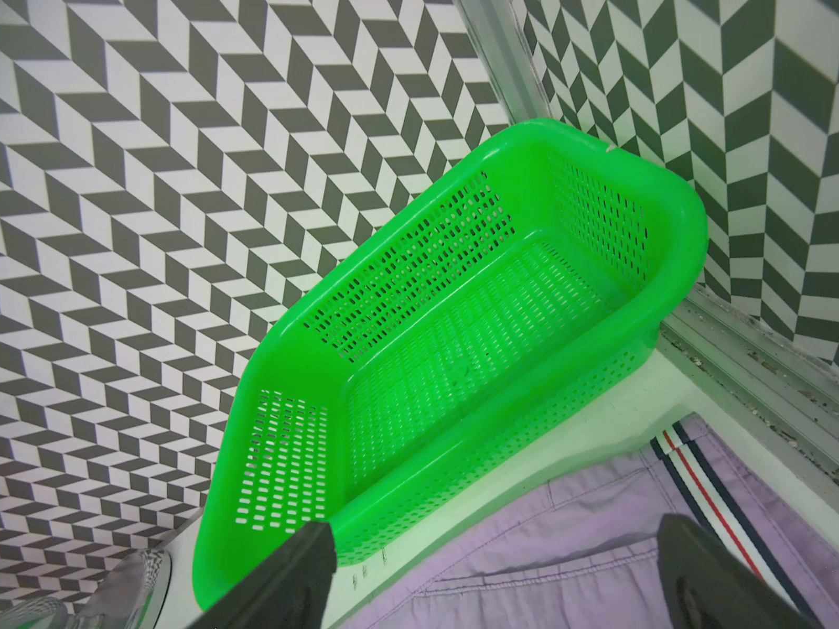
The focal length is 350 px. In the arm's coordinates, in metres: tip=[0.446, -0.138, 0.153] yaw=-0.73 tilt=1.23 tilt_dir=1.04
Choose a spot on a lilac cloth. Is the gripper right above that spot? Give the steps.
Lilac cloth: at (552, 564)
Spot straight below the gripper: (601, 589)
Gap right in the picture ~ -0.025 m
Gap up in the picture ~ 0.013 m
Picture right, in the arm's axes = (cos(yaw), sin(yaw)) = (cos(-0.73), sin(-0.73)) = (0.745, -0.667)
Picture up, in the arm's axes = (-sin(yaw), cos(yaw)) = (0.667, 0.745)
Move = gap right * picture right + gap up * picture up = -0.025 * (0.745, -0.667) + 0.013 * (0.667, 0.745) = (-0.010, 0.026) m
Target = tip + move = (0.446, -0.138) + (-0.010, 0.026) = (0.436, -0.112) m
Distance to move = sqrt((-0.010)**2 + 0.026**2) = 0.028 m
Lined up (within 0.02 m)? 0.028 >= 0.02, so no
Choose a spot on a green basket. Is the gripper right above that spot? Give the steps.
Green basket: at (496, 306)
Spot straight below the gripper: (601, 589)
Gap right in the picture ~ -0.045 m
Gap up in the picture ~ 0.217 m
Picture right, in the arm's axes = (cos(yaw), sin(yaw)) = (cos(-0.73), sin(-0.73)) = (0.745, -0.667)
Picture up, in the arm's axes = (-sin(yaw), cos(yaw)) = (0.667, 0.745)
Move = gap right * picture right + gap up * picture up = -0.045 * (0.745, -0.667) + 0.217 * (0.667, 0.745) = (0.111, 0.192) m
Target = tip + move = (0.446, -0.138) + (0.111, 0.192) = (0.557, 0.054) m
Distance to move = sqrt(0.111**2 + 0.192**2) = 0.222 m
Lined up (within 0.02 m)? 0.222 >= 0.02, so no
